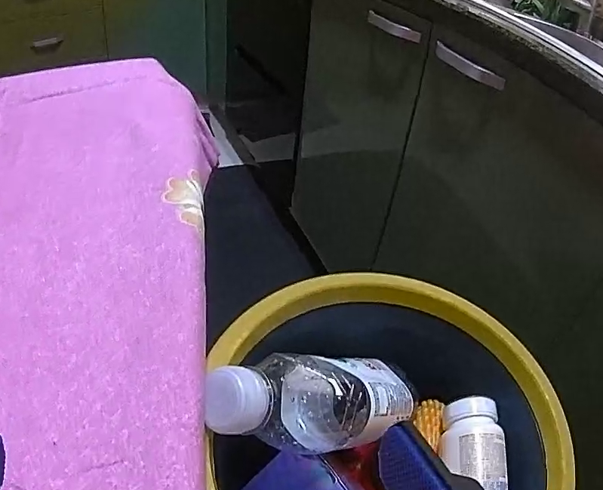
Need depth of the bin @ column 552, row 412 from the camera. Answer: 25 cm
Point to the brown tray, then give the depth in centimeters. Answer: not in frame
